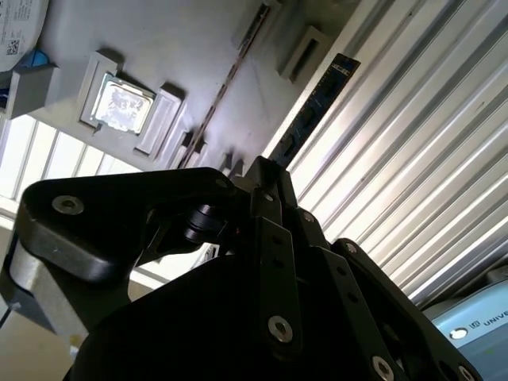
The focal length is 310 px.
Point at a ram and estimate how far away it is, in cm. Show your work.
Location: (317, 104)
Endpoints: (277, 162), (349, 57)
Apparent span = √((349 − 277)² + (162 − 57)²) = 127 px
Real span ≈ 5.6 cm
Distance from the camera = focal length × real span ÷ apparent span = 310 × 5.6 ÷ 127 = 13.7 cm
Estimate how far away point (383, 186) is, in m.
0.27
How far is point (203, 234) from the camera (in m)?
0.11
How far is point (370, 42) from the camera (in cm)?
21.8
